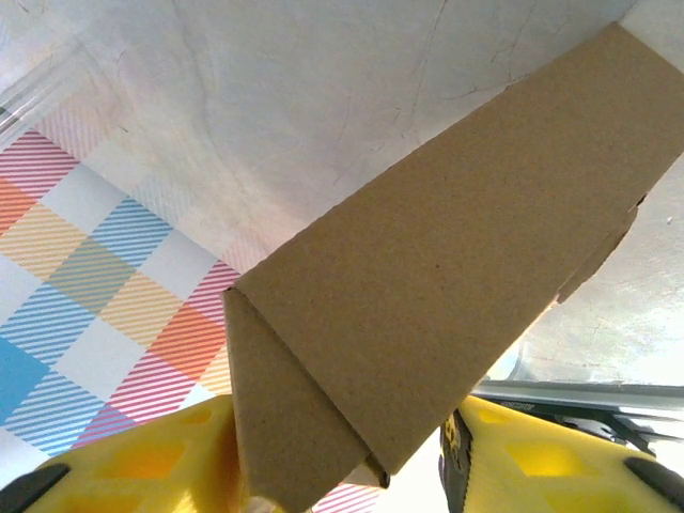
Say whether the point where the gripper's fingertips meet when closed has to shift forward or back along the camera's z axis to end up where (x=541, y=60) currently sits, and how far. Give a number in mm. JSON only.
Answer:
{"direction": "forward", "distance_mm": 52}

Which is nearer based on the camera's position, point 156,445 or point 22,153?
point 156,445

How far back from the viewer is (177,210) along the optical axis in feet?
1.74

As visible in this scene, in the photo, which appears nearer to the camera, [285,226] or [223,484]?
[223,484]

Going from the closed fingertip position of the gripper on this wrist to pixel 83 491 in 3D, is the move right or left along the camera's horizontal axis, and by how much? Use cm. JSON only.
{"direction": "left", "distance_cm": 3.7}

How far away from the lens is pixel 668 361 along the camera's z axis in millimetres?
245

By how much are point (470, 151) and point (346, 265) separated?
0.146 feet

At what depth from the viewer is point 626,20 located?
4.83 inches

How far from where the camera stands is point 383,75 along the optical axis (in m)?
0.19

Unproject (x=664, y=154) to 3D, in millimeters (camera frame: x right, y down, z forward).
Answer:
(85, -27, 107)

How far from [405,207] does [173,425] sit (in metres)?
0.06

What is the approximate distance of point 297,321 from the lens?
8.2 centimetres

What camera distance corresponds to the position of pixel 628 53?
0.12 metres

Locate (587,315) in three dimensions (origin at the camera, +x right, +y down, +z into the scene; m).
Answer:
(0.151, 0.035, 0.251)

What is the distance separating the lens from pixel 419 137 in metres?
0.21

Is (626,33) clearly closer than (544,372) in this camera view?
Yes

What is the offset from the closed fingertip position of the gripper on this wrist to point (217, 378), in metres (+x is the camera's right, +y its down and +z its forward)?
(-0.185, 0.150, 0.549)

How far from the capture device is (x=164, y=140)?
377mm

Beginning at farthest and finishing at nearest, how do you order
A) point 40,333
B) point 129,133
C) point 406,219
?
point 40,333 → point 129,133 → point 406,219

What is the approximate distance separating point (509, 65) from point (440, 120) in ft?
0.14

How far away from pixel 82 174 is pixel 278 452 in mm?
714

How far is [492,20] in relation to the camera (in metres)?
0.14

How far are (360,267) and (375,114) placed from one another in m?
0.14

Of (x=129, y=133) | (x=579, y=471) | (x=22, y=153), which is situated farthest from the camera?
(x=22, y=153)

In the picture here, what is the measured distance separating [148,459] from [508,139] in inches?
4.15

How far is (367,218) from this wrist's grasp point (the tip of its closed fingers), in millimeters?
44

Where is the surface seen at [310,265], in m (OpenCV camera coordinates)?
(-0.006, 0.002, 0.088)
